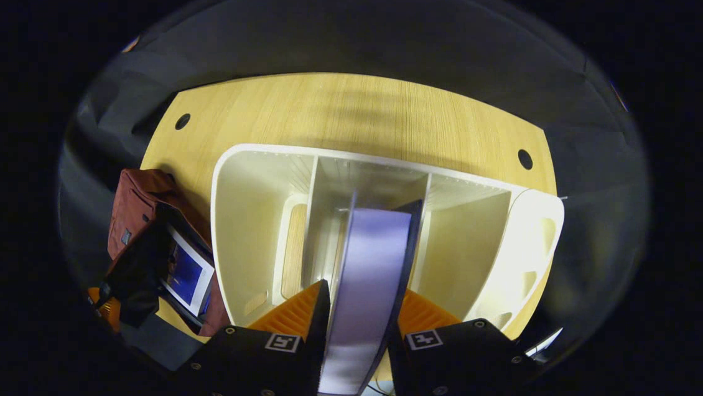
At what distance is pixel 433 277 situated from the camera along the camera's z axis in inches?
9.46

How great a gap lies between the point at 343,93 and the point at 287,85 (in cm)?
12.8

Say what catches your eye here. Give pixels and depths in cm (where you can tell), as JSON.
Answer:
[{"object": "wooden table", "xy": [346, 112], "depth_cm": 34.3}, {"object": "white bookshelf", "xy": [529, 235]}]

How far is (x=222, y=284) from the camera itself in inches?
6.09

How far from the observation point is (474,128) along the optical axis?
341 millimetres

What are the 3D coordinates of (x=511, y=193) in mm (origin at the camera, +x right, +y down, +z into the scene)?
(133, -5, 129)

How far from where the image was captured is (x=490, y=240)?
0.477ft

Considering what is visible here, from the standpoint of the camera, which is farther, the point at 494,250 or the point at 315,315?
the point at 494,250

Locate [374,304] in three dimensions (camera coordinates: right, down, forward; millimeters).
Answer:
(12, 60, 87)

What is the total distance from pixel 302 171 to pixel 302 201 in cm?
13.2

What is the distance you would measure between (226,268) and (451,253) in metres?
0.25

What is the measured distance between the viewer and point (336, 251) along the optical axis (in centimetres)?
29.1

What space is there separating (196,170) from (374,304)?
0.44m

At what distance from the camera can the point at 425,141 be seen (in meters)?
0.33

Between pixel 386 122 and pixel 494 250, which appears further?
pixel 386 122

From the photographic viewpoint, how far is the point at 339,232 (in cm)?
29.5

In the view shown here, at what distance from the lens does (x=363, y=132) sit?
0.34 m

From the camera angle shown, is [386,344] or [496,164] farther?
[496,164]
